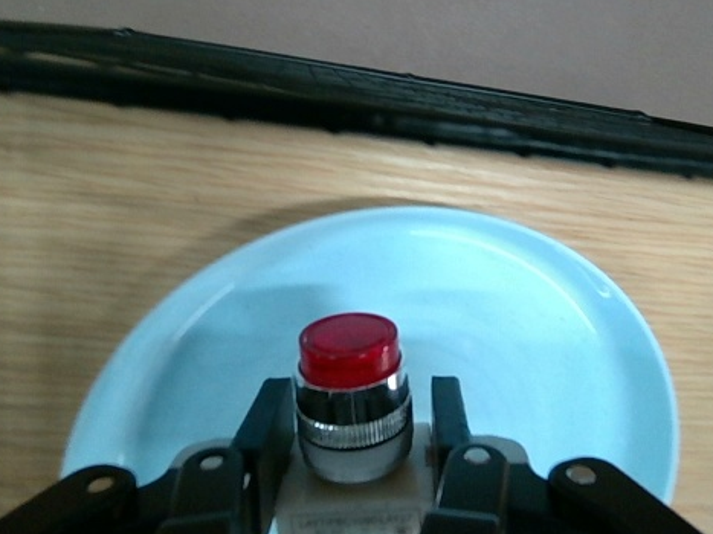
Could you tell me the width of the red button located at (348,350)? 22 mm
Estimate how far the red button located at (348,350) lies from the plate located at (496,307) in the physical scene. 61 mm
How far into the scene is the plate located at (496,307), counting from the camera? 177 mm
i need the depth for the red button located at (348,350) 131 mm
